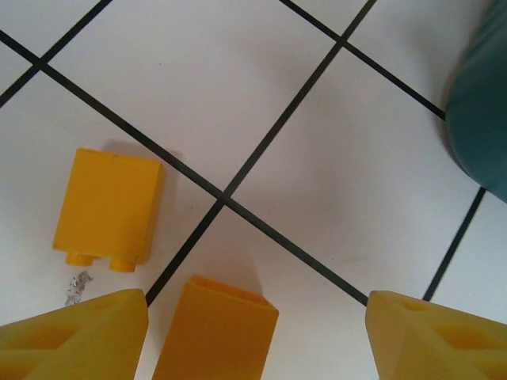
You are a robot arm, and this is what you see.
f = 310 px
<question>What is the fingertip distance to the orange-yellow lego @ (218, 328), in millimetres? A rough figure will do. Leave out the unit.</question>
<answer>15</answer>
